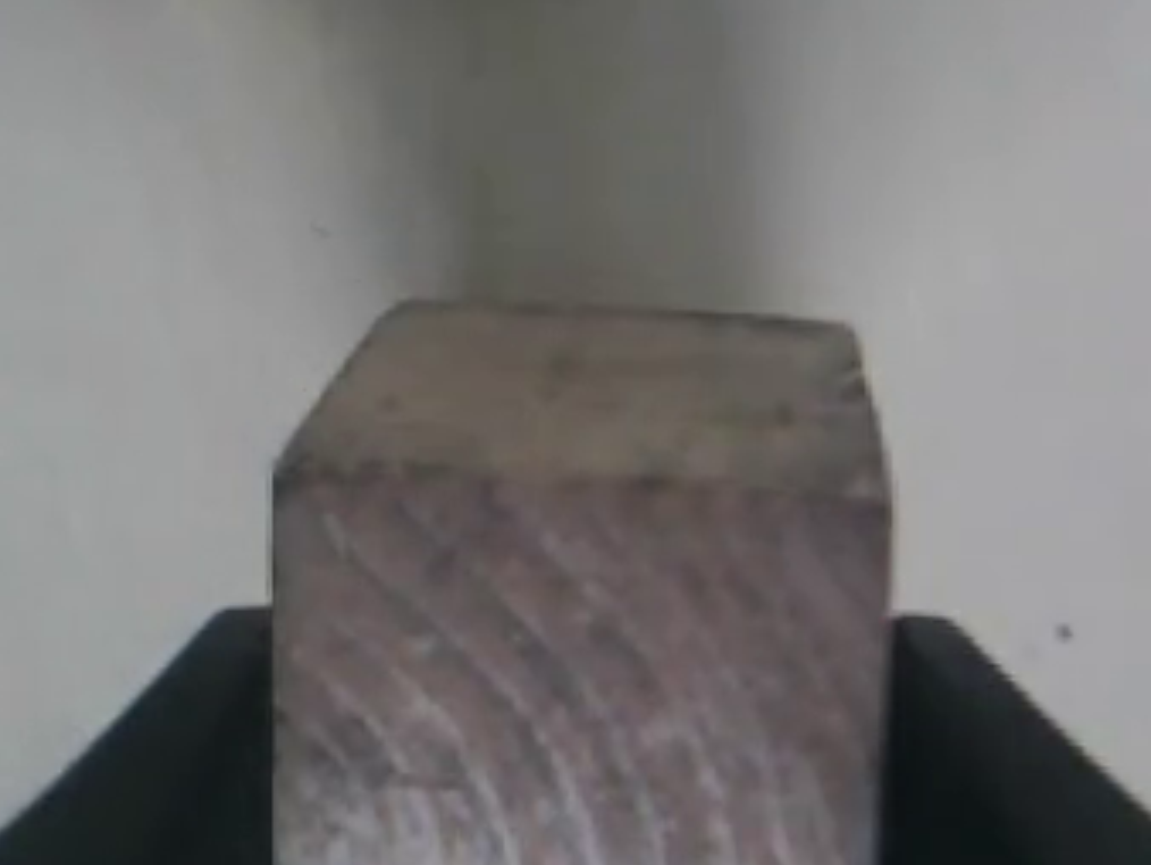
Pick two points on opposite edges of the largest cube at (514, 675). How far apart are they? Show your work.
Real span: about 3.4 cm
Endpoints: (276, 666), (882, 690)
Apparent span = sqrt((882 - 276)^2 + (690 - 666)^2) = 606 px
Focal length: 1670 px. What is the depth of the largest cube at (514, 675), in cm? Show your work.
Depth = focal length * real span / apparent span = 1670 * 3.4 / 606 = 9.4 cm
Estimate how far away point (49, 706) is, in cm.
17.0
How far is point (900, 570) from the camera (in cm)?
16.4
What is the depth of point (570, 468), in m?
0.094
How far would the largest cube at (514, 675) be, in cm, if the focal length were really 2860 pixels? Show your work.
Depth = focal length * real span / apparent span = 2860 * 3.4 / 606 = 16.0 cm
